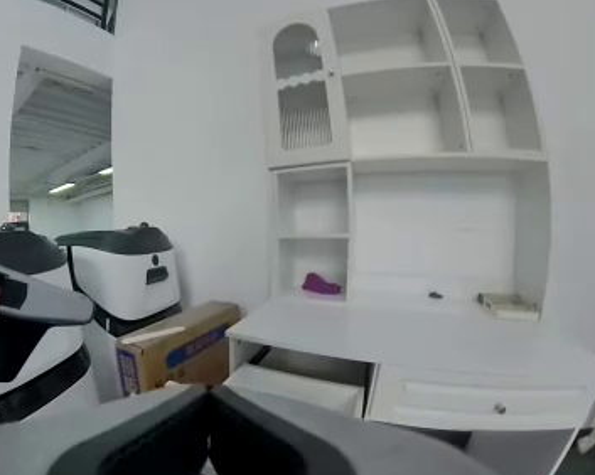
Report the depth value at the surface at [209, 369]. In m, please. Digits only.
0.94

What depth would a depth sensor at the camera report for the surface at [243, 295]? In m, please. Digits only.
1.27

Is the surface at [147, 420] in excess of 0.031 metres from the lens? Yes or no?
yes

